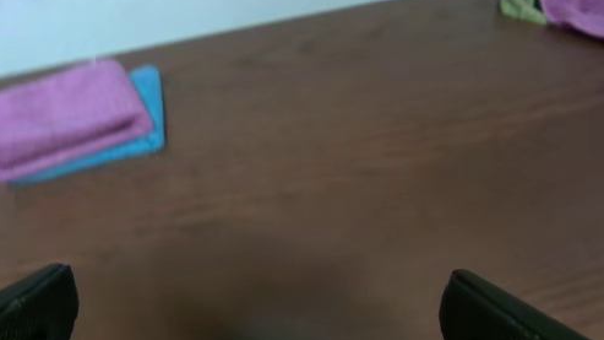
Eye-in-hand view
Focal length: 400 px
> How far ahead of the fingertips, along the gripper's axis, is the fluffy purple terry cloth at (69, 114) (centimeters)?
28.7 cm
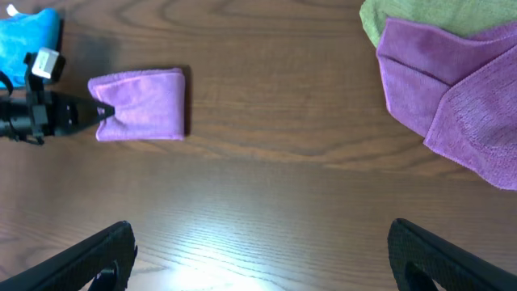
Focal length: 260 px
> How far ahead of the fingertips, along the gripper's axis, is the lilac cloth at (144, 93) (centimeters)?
33.4 cm
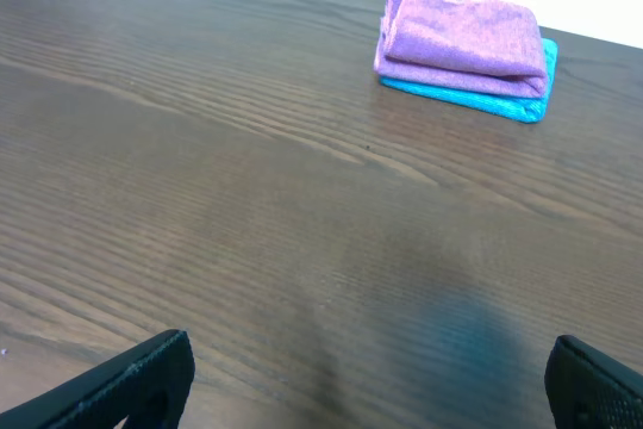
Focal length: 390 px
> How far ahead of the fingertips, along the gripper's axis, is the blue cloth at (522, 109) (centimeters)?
28.7 cm
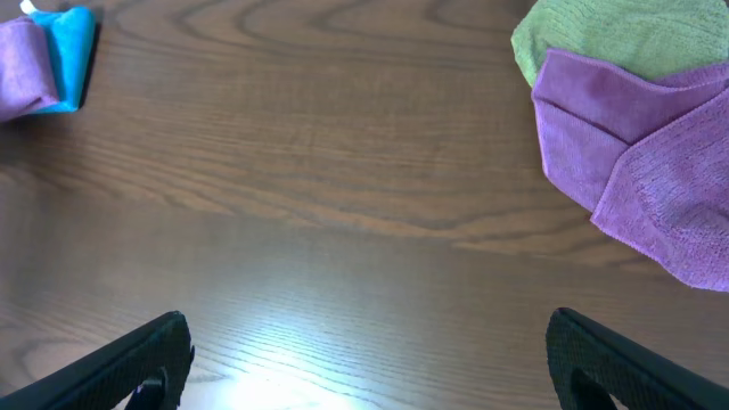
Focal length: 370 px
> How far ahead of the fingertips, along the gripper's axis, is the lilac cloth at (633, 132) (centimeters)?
26.1 cm
